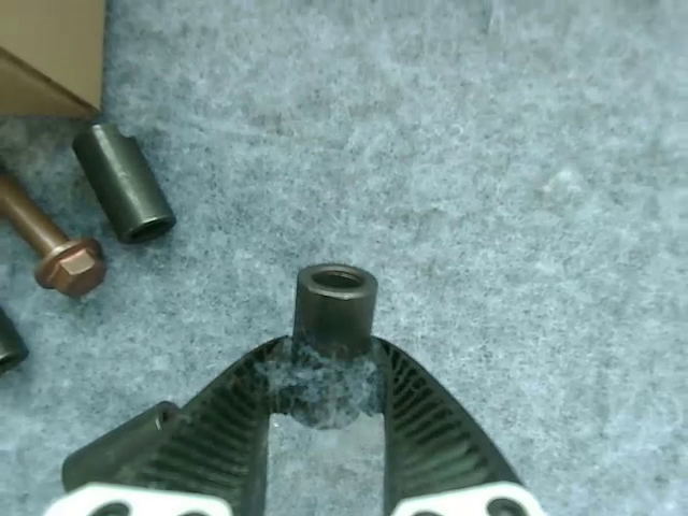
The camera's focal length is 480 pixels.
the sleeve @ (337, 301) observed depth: 103 millimeters
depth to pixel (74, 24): 141 millimeters
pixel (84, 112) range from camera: 156 millimeters
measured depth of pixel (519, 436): 154 millimeters
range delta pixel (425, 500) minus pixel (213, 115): -84 millimeters
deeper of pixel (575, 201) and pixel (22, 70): Pixel (575, 201)
